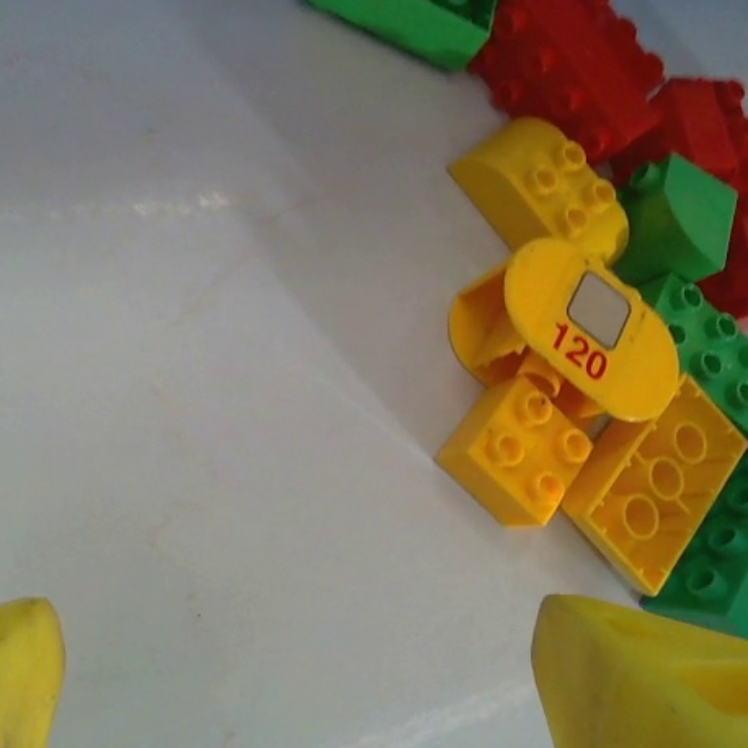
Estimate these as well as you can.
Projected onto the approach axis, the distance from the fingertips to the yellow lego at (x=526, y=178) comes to 14 cm.
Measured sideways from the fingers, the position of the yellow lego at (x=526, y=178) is 7 cm to the right.
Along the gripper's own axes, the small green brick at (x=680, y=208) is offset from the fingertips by 12 cm to the right, 4 cm up and 14 cm forward.
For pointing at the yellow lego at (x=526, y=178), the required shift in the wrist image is up.
